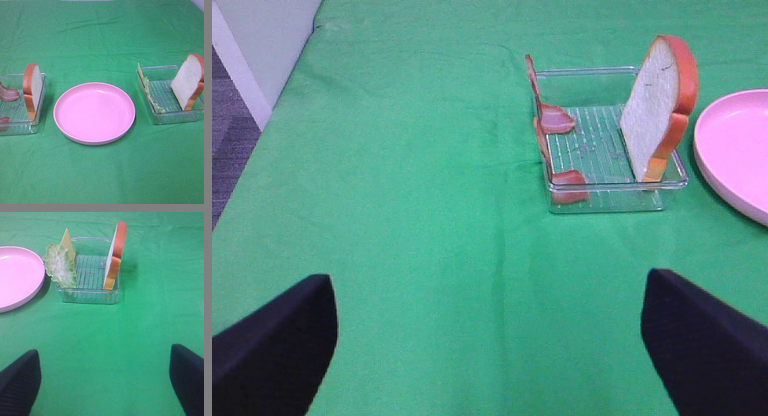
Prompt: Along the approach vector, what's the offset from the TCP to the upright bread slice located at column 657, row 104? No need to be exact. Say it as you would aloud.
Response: Thirty-one centimetres

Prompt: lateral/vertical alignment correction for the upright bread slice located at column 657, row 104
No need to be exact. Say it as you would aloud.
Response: Right by seventeen centimetres; up by zero centimetres

